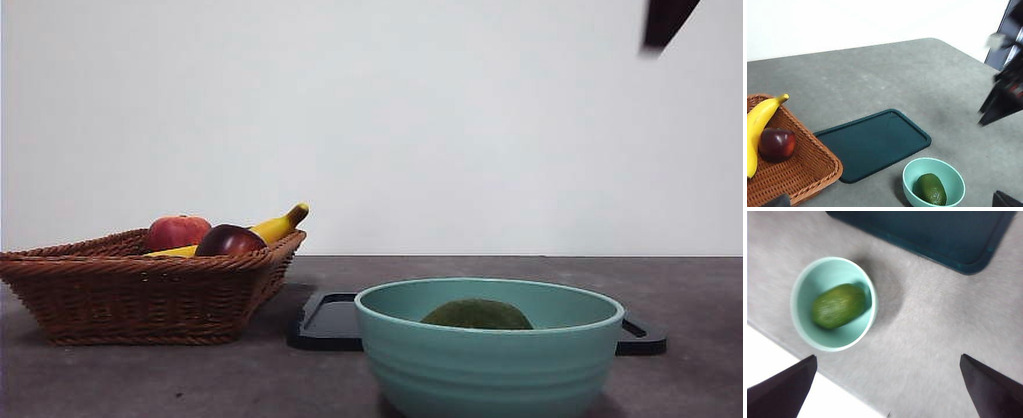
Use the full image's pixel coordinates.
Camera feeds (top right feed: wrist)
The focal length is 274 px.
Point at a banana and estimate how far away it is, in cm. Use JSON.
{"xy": [752, 134], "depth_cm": 52.0}
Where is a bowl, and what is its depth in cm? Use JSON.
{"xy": [953, 177], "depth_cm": 55.1}
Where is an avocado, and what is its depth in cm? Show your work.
Pixel: (930, 190)
Opposite edges: (916, 181), (946, 196)
Apparent size = √((946 - 916)² + (196 - 181)²) = 34 px
Physical size ≈ 6.3 cm
Depth = focal length × physical size / apparent size = 274 × 6.3 / 34 = 50.8 cm
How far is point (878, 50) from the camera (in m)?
1.077
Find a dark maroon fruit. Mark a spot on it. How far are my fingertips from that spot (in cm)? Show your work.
Where the fingertips would meet: at (894, 200), depth ≈ 12.3 cm
Dark maroon fruit: at (776, 143), depth ≈ 50.0 cm
Forward = object depth - fingertip depth = 50.0 - 12.3 = 37.7 cm
Right of the fingertips ≈ -21.1 cm
Down from the fingertips ≈ -1.2 cm
Total distance = √(forward² + right² + down²) = √(37.7² + (-21.1)² + (-1.2)²) = 43.2 cm
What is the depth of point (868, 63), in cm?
97.1
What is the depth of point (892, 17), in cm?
110.1
